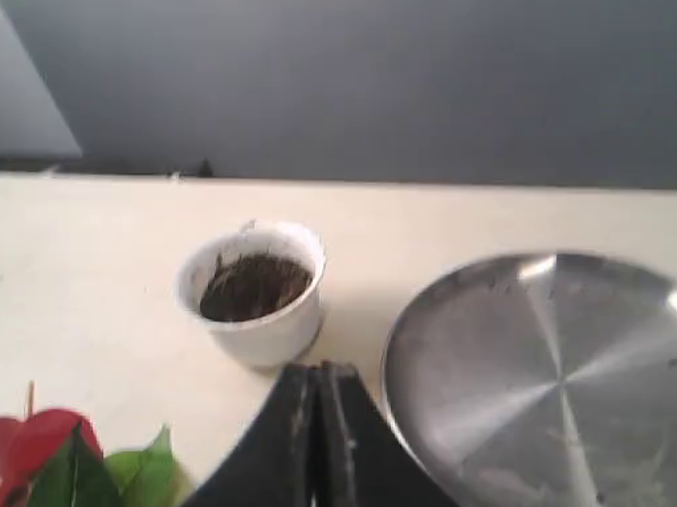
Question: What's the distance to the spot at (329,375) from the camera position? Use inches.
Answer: approx. 4.3 inches

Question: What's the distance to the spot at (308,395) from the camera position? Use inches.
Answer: approx. 4.0 inches

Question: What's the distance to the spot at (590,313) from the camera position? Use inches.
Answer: approx. 20.7 inches

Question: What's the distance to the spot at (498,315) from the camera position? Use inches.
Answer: approx. 21.3 inches

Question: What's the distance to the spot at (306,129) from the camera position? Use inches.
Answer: approx. 41.3 inches

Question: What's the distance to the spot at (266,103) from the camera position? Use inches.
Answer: approx. 40.7 inches

